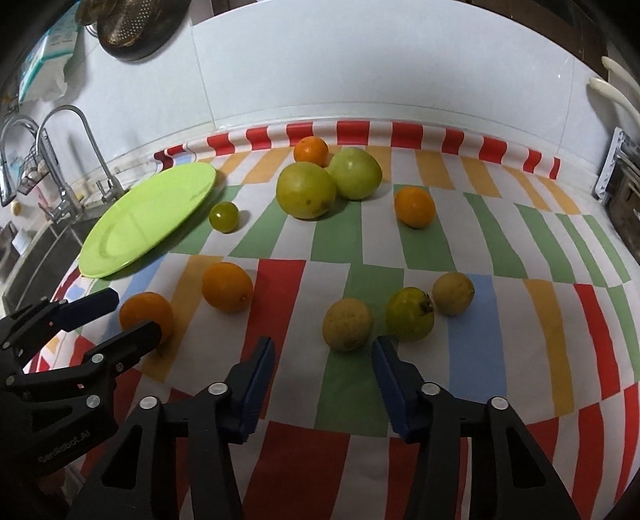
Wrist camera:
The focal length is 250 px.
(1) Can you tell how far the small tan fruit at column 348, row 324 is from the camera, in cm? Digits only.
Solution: 11.9
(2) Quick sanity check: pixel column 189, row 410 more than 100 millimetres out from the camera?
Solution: No
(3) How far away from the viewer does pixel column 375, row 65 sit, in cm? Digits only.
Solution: 23.3
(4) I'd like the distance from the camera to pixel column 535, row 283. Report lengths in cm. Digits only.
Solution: 14.3
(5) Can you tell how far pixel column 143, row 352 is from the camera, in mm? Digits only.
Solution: 108
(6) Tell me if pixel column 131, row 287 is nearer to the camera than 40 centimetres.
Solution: Yes
